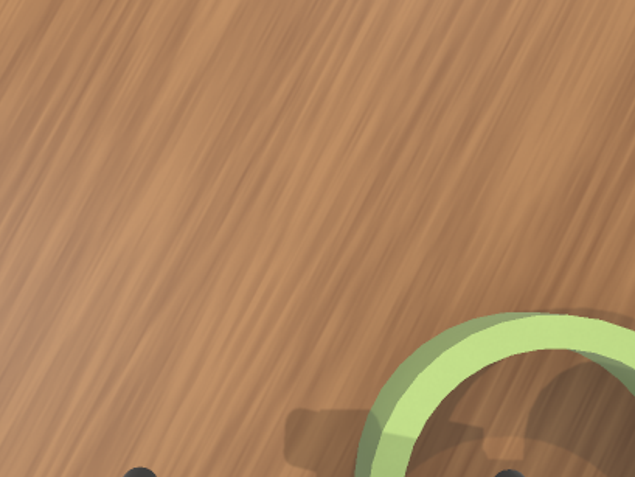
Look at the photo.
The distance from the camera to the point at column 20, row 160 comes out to 202 mm.
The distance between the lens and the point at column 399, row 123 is 211 mm.
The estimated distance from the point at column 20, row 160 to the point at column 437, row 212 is 116 mm.
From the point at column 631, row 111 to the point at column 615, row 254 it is 40 mm.
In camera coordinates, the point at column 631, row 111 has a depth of 216 mm.
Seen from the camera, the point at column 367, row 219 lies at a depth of 208 mm.
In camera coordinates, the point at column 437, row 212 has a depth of 210 mm.
